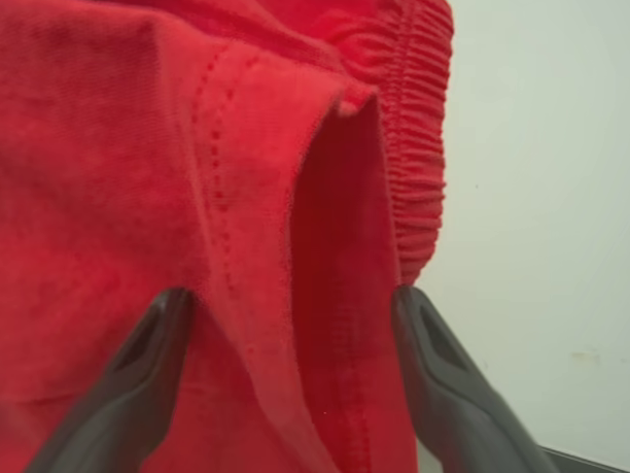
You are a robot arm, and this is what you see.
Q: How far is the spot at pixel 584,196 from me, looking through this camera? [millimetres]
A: About 536 millimetres
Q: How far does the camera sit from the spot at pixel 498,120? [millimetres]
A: About 565 millimetres
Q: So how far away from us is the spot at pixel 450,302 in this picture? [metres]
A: About 0.704 metres
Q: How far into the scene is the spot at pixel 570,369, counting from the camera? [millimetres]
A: About 618 millimetres
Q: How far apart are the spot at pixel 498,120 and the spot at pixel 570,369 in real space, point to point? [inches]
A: About 12.6 inches
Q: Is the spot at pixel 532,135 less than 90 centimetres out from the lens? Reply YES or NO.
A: YES
